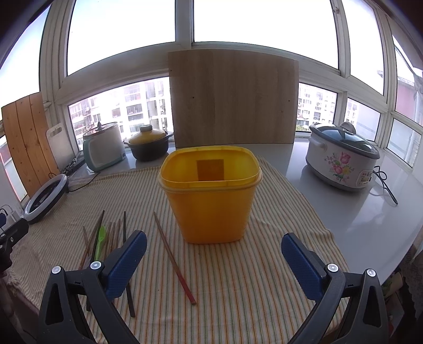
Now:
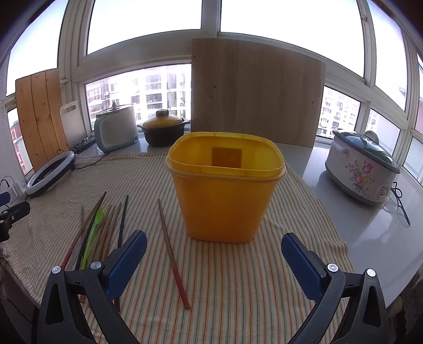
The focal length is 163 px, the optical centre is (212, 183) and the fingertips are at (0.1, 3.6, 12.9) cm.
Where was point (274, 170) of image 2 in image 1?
[252, 177]
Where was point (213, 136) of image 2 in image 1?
[196, 150]
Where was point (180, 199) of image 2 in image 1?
[174, 211]
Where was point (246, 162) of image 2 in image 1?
[227, 171]
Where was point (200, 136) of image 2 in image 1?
[185, 152]
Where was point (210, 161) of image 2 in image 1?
[196, 173]
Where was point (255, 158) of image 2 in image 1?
[235, 166]
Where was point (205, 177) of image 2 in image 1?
[193, 191]
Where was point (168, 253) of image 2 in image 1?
[170, 259]
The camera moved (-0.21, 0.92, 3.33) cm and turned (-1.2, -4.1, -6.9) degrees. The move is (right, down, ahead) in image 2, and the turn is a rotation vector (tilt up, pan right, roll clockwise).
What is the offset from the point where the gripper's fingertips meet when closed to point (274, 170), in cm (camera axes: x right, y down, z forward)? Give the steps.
Same point in image 1: (252, 177)
Lens distortion: too large to triangulate
Estimated depth: about 16.1 cm
Right of the camera: about 6.4 cm
Down from the camera: about -1.3 cm
From the fingertips = (right, down, depth) - fingertips = (6.4, -1.3, 16.1) - (0.1, 3.6, 12.9) = (6.3, -4.9, 3.2) cm
Between the fingers? no
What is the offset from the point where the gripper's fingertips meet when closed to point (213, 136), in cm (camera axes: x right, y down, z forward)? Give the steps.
Same point in image 1: (196, 150)
Lens distortion: too large to triangulate
Estimated depth: about 25.0 cm
Right of the camera: about 0.1 cm
Down from the camera: about -7.4 cm
From the fingertips = (right, down, depth) - fingertips = (0.1, -7.4, 25.0) - (0.1, 3.6, 12.9) = (0.0, -11.0, 12.1) cm
Between the fingers? no
